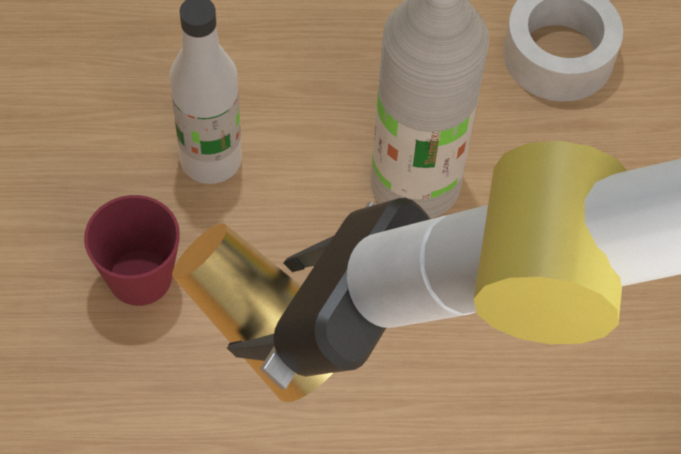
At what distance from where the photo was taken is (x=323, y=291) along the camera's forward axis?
84.7 centimetres

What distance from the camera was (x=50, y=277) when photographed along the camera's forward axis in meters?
1.365

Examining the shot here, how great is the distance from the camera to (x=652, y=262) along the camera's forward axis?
70.5cm

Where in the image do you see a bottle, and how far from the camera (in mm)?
(205,98), 1295 mm

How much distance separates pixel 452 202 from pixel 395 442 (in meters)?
0.246

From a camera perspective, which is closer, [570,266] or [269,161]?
[570,266]

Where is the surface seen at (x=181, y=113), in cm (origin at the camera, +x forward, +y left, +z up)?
(132.5, 14.3, 10.2)

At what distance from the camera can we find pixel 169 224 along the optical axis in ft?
4.330

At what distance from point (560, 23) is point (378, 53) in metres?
0.192

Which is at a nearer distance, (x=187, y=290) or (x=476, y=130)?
(x=187, y=290)

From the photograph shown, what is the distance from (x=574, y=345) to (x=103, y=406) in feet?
1.398

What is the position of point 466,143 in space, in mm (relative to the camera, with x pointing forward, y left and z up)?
(1324, -113, 75)

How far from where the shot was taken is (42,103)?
1457mm

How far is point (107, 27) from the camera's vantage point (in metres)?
1.504

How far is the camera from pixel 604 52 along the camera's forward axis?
4.748ft

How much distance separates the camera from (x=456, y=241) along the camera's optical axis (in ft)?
2.498

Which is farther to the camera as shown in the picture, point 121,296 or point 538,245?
point 121,296

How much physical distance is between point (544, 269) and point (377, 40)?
0.840m
